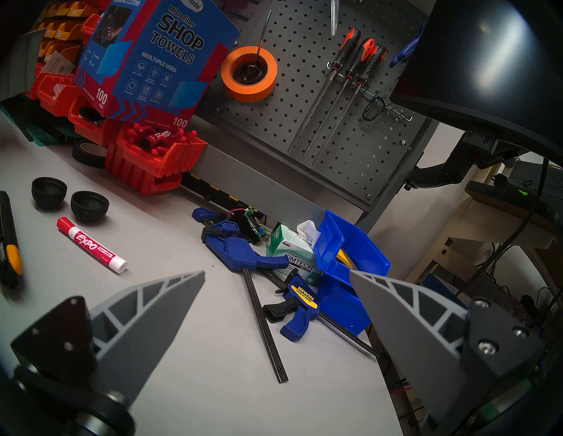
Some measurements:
What is the direct line distance between point (132,182) and the tissue box located at (292,256)? Roughly is fine. About 383 mm apart.
Pick the nearer of point (132,182) and point (244,312). Pretty sure it's point (244,312).
How far do you reckon point (381,166) is from point (210,180)? Roughly is fine. roughly 414 mm
whats closer to the camera the tissue box located at (292,256) or point (246,315) Pretty sure it's point (246,315).
Which is at a greater distance from the camera, point (84,321) or point (210,180)? That would be point (210,180).
How far into the scene is point (386,166), counting from the camera? Roughly is fine. The camera is 500 mm from point (386,166).
How far away from the viewer does point (381,166) sit? Roughly is fine. 500 mm from the camera.
What is the direct line distance between point (84,321) and point (246,315)? Roughly is fine. I'd say 288 mm.
